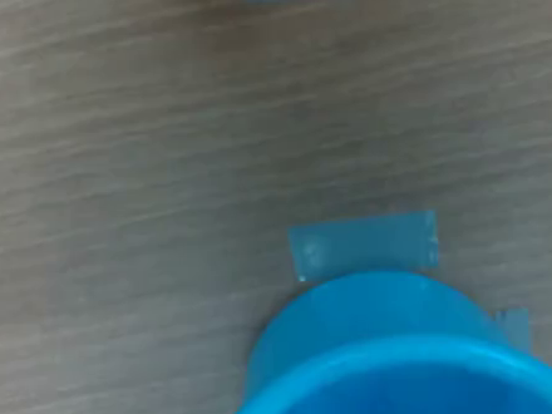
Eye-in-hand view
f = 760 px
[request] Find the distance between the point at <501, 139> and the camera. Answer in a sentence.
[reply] The scene depth at the point at <501, 139> is 0.222m.
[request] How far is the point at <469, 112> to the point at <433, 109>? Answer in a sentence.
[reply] As the crow flies, the point at <469, 112> to the point at <433, 109> is 0.010m.
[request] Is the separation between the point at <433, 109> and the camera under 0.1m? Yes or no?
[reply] No.
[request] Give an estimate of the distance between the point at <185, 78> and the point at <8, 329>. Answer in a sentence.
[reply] The distance separating the point at <185, 78> and the point at <8, 329> is roughly 0.096m.
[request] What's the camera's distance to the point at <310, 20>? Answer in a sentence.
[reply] Relative to the camera, the point at <310, 20> sits at a depth of 0.215m.
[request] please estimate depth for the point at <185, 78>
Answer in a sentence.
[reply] The distance from the camera to the point at <185, 78> is 0.220m.
